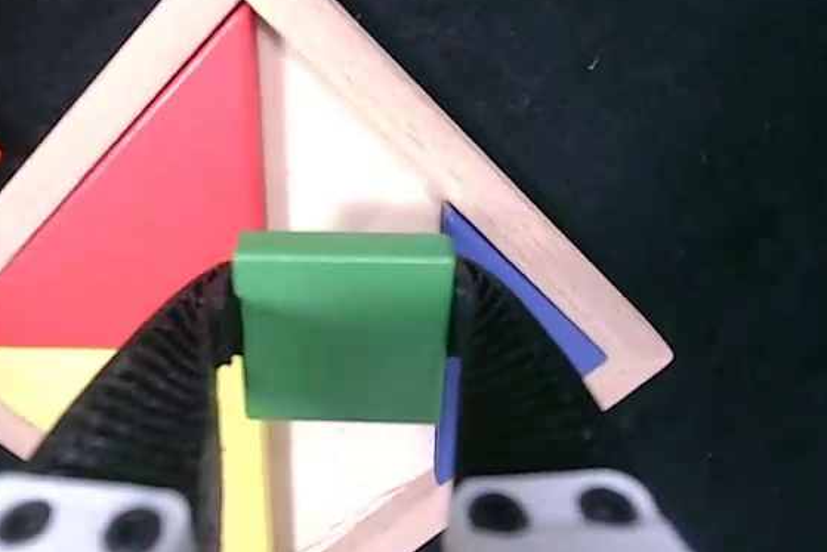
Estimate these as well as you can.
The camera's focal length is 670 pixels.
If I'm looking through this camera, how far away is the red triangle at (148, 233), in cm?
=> Roughly 13.2cm.
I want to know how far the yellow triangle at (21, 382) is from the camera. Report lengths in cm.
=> Roughly 14.7cm.
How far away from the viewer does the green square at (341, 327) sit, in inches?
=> Roughly 4.7in.
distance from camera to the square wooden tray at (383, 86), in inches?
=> Roughly 5.0in.
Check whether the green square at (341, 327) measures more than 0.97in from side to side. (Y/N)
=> Y.
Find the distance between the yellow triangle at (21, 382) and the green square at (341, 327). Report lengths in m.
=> Roughly 0.078m.
